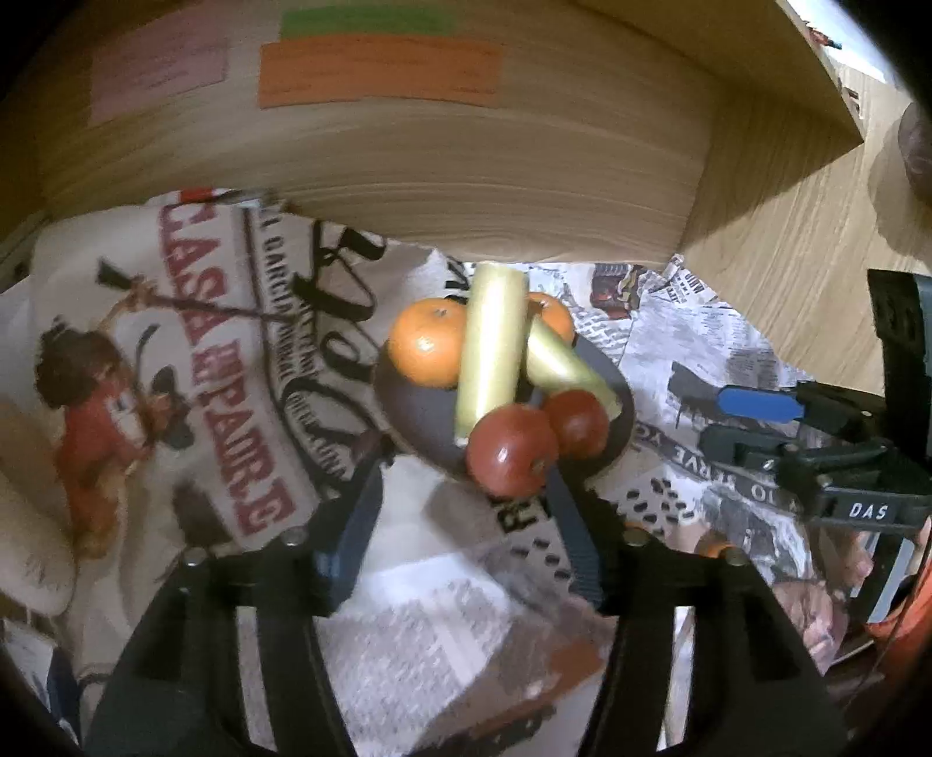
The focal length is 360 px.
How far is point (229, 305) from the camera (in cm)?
18.3
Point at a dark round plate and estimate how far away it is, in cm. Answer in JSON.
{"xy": [419, 413], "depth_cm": 23.6}
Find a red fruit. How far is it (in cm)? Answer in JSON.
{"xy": [512, 448], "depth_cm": 16.4}
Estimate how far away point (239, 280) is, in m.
0.18
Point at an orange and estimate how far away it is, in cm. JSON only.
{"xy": [425, 340], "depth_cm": 23.0}
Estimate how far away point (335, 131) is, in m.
0.23
